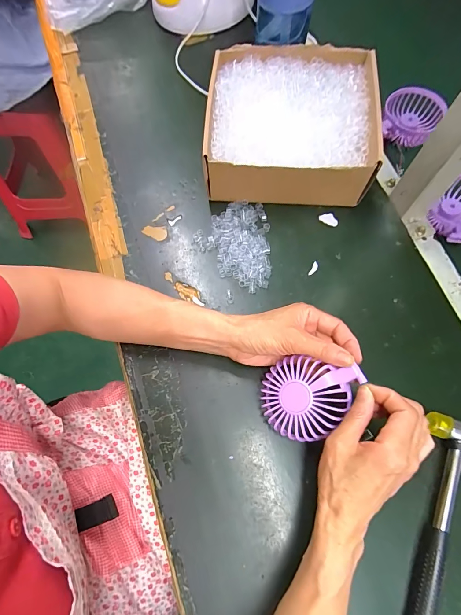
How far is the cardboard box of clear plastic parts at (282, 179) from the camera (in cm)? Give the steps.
Opposite edges: (203, 132), (382, 133)
Real size ≈ 24.7 cm
Size in pixels = √((382 - 203)² + (133 - 132)²) = 179 px
Focal length ≈ 320 px
Depth = focal length · real size / size in pixels = 320 · 24.7 / 179 = 44.2 cm
